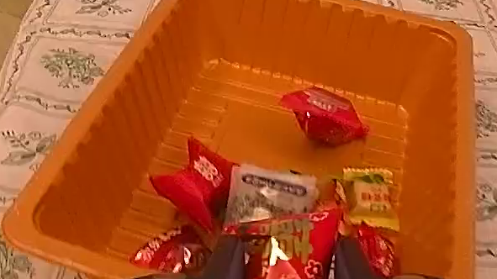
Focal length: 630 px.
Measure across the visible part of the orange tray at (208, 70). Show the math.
Physical size ≈ 22.7 cm
Edges: (68, 125), (473, 128)
Size in the image = √((473 - 68)² + (128 - 125)²) = 405 px
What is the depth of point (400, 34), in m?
0.442
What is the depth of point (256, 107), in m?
0.441
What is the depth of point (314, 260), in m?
0.144
